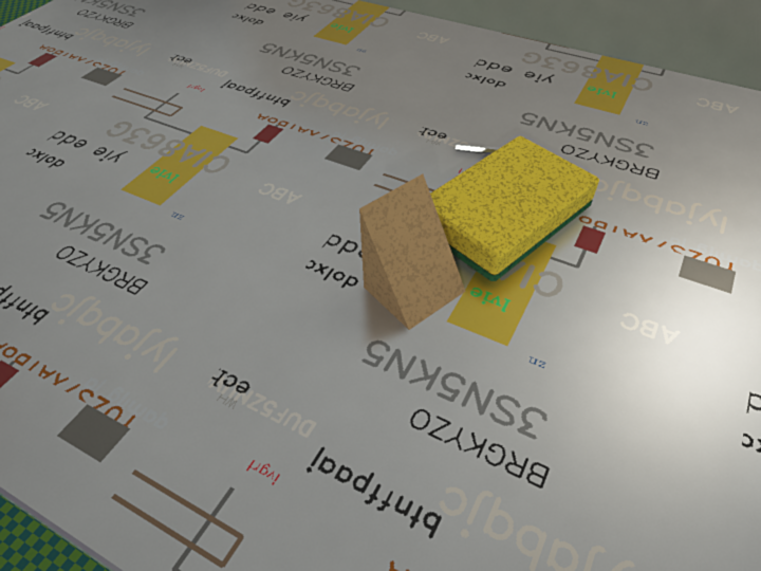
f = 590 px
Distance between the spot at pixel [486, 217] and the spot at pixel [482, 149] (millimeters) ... 106 millimeters
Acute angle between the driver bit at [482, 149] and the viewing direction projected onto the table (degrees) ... 77°
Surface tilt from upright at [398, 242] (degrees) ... 33°
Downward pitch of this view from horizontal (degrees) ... 49°
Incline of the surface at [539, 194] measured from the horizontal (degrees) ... 0°
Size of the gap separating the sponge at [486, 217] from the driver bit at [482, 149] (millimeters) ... 7 millimeters
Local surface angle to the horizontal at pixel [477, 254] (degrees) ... 90°
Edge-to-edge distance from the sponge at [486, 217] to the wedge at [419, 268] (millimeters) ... 15 millimeters
